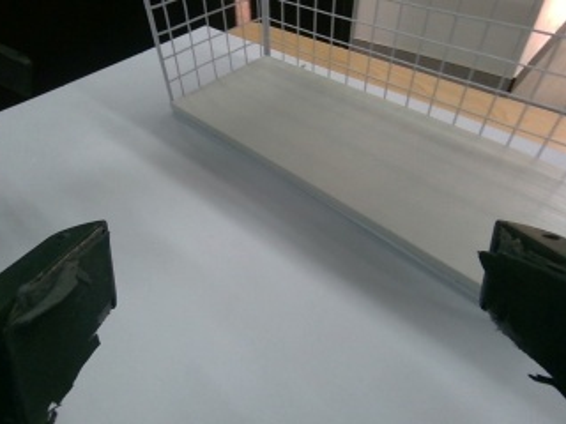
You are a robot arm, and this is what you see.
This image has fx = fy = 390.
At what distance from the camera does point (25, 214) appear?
It's about 33.2 centimetres away.

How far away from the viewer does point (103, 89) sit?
Roughly 48.5 centimetres.

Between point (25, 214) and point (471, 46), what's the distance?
Around 173.1 centimetres.

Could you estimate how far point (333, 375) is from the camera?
I'd say 23.3 centimetres.

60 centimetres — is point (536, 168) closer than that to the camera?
yes

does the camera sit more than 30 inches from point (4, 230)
no

